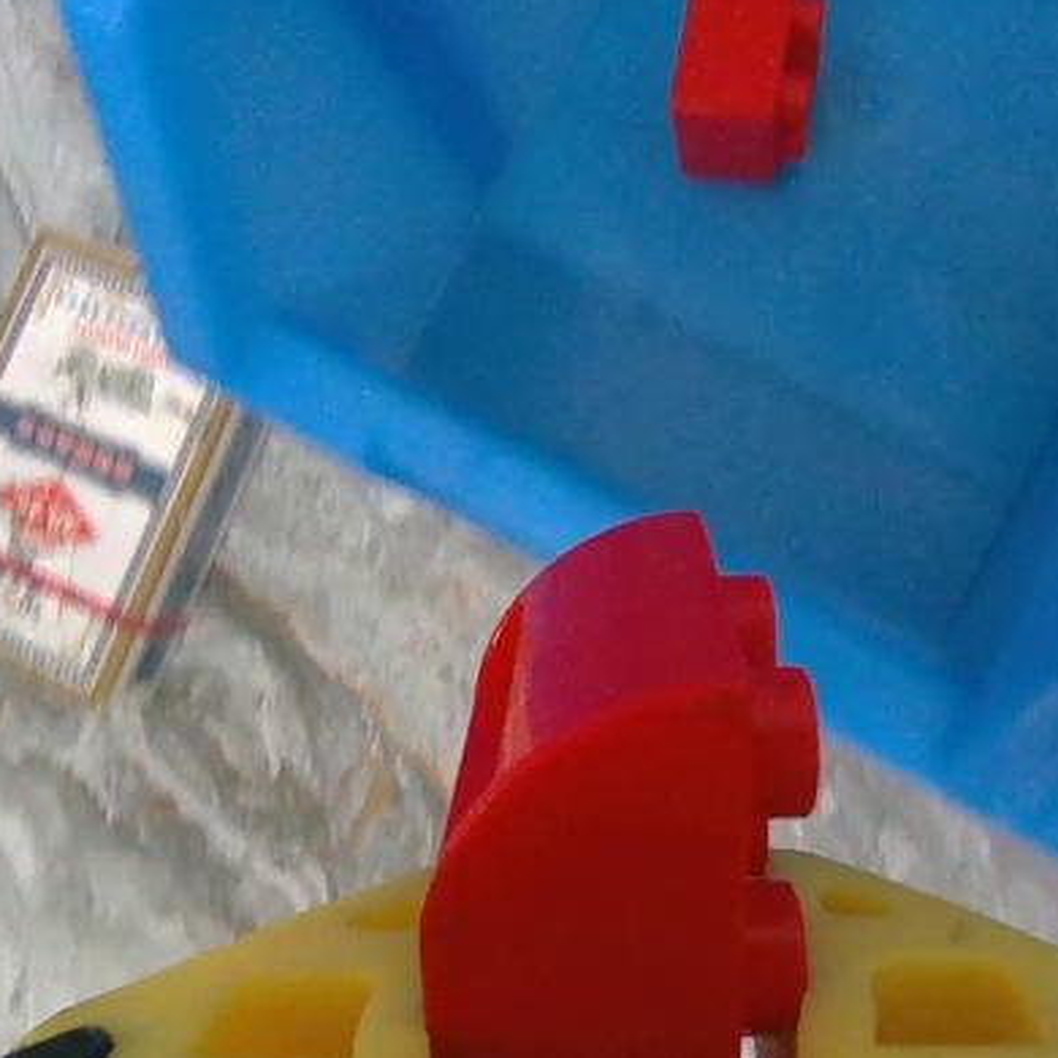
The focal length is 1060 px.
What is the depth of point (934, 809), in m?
0.206
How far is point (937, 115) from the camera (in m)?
0.216
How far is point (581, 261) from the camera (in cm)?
22.5
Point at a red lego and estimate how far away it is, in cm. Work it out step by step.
Location: (752, 28)
Opposite edges: (679, 55), (814, 74)
Size in pixels = sqrt((814 - 679)^2 + (74 - 55)^2) = 136 px
True size: about 2.6 cm
Depth = focal length * true size / size in pixels = 1060 * 2.6 / 136 = 20.3 cm
